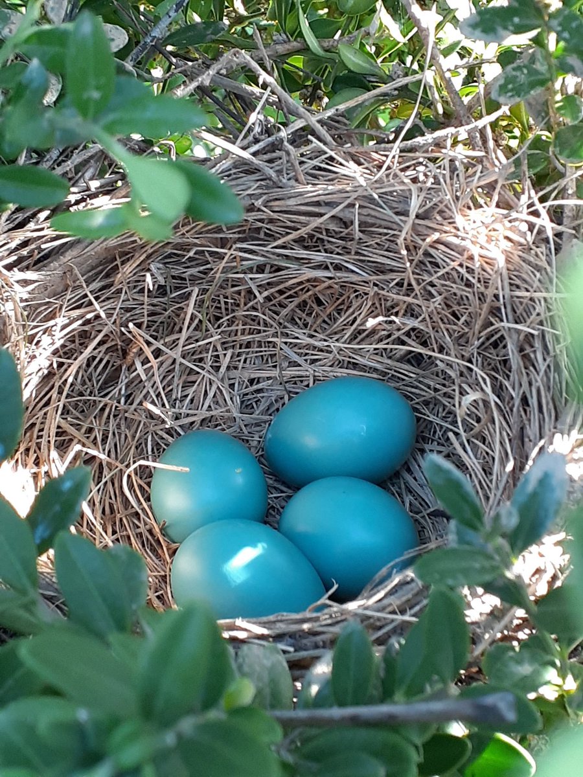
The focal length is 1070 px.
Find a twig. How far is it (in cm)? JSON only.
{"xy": [407, 711], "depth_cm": 18.0}
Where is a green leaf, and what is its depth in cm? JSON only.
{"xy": [184, 665], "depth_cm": 16.1}
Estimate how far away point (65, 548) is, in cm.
20.2
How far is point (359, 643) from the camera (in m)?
0.21
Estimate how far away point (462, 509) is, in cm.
22.8
